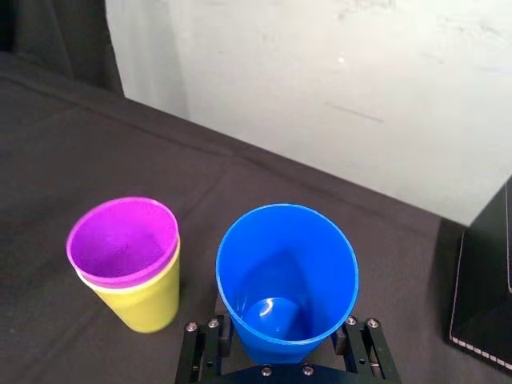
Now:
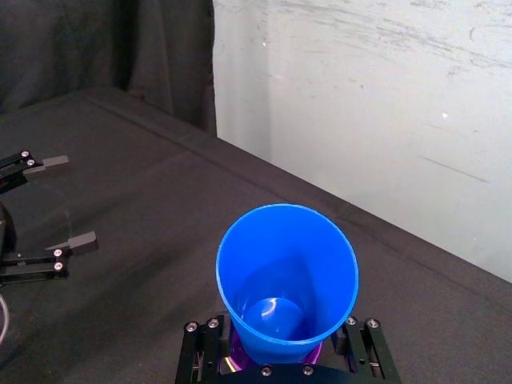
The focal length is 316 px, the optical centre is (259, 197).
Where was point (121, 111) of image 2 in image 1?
[0, 72]
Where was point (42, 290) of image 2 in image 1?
out of view
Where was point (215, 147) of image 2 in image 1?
[113, 103]
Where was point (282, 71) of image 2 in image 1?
[187, 28]
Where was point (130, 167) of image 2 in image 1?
[10, 127]
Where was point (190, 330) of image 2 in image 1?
on the gripper
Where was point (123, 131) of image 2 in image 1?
[2, 92]
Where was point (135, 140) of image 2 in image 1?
[18, 100]
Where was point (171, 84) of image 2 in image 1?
[67, 46]
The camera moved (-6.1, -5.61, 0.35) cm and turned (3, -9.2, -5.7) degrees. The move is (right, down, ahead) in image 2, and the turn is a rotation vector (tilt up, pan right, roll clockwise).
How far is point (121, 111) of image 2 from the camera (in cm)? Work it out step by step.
Match in image 1: (0, 72)
Lens distortion: small
Without the rotation = (0, 72) rotated by (-3, 9.2, 5.7) degrees = (90, 83)
Disparity in x = 90 - 121 = -31 px
Pixels from centre = 90 - 259 = -169 px
Depth = (focal length * move right - pixels from centre * move ahead) / disparity = (316 * (-6.1) - (-169) * 0.35) / (-31) = (-1927.6 - (-59.15)) / (-31) = -1868.45 / (-31) = 60.3 cm
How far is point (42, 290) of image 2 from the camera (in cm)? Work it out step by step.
Match in image 1: out of view, so can't triangulate
Depth: about 31.4 cm
